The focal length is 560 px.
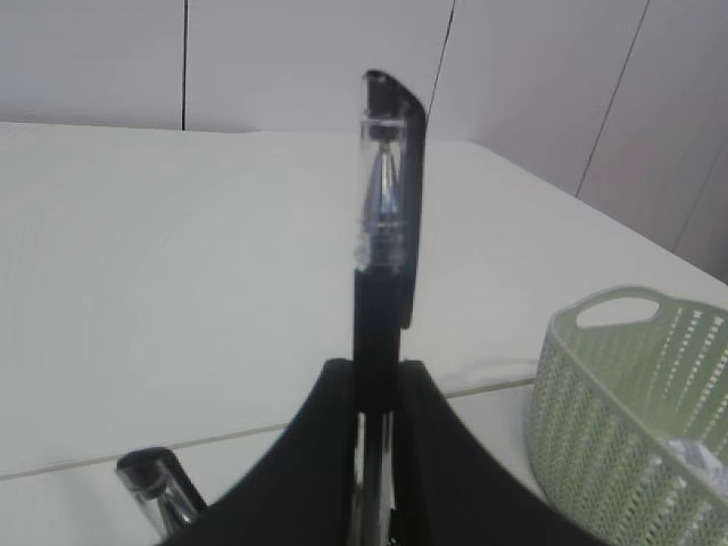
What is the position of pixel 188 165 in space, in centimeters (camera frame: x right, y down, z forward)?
(-21.2, -10.7, 67.8)

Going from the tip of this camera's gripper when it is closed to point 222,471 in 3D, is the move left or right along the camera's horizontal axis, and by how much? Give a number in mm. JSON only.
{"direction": "left", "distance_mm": 76}

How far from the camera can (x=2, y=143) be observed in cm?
64.2

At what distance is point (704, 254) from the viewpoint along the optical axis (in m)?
1.611

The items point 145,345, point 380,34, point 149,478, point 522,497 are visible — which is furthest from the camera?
point 380,34

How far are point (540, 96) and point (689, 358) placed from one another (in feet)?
2.647

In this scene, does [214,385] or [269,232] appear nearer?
[214,385]

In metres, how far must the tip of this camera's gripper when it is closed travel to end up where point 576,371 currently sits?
0.181

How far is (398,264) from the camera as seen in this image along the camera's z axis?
0.347 feet

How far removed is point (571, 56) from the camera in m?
1.059

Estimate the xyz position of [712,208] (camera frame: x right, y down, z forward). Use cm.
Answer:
(93.7, -12.2, 151.8)

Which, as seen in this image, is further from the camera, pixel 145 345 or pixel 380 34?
pixel 380 34

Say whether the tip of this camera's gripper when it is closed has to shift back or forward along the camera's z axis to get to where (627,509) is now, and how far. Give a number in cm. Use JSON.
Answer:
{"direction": "forward", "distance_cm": 12.4}

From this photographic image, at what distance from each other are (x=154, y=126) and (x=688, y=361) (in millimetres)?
710

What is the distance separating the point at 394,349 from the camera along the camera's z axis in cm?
11.0

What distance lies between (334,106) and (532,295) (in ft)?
1.643

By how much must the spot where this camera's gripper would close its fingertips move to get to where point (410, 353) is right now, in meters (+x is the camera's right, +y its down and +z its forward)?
(0.032, 0.041, 0.293)

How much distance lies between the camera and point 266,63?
81.7 cm

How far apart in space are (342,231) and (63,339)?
0.290m

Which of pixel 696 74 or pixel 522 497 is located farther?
pixel 696 74

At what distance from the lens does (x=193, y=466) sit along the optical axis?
29.4 centimetres

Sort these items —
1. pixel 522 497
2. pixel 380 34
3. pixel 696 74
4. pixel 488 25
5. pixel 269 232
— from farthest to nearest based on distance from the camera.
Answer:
pixel 696 74 > pixel 488 25 > pixel 380 34 > pixel 269 232 > pixel 522 497

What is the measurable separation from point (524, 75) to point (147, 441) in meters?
0.939

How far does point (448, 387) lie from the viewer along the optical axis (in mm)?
386

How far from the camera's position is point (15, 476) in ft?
0.891

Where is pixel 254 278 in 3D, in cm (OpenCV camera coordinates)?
(-9.3, 2.0, 47.2)

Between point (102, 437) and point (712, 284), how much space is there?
618 millimetres
